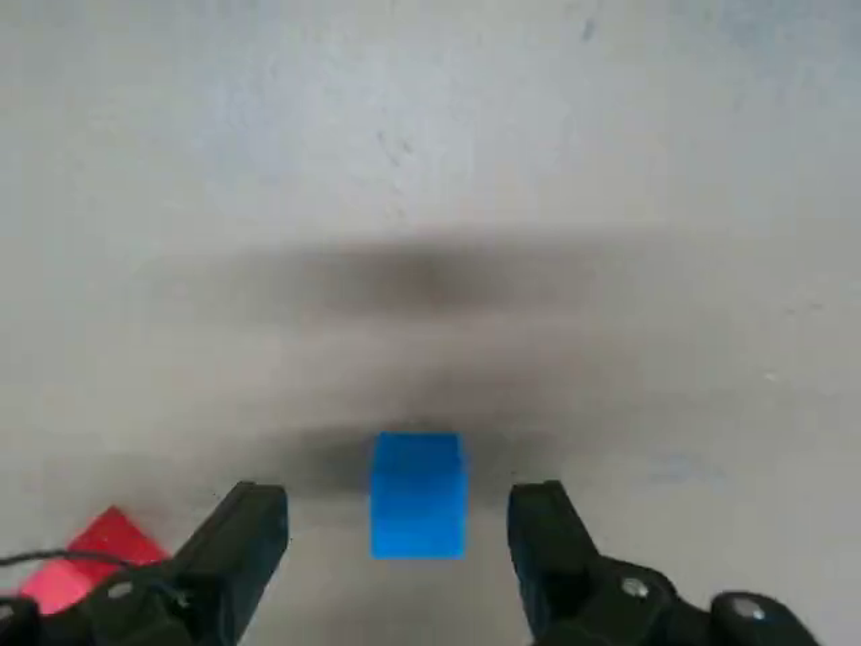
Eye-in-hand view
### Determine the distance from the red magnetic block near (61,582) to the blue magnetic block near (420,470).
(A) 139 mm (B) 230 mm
(A) 139 mm

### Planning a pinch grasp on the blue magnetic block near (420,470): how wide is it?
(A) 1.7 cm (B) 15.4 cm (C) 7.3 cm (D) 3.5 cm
(D) 3.5 cm

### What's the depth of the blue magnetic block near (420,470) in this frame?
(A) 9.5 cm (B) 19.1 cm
(B) 19.1 cm

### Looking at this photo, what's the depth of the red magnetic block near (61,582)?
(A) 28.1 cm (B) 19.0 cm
(B) 19.0 cm

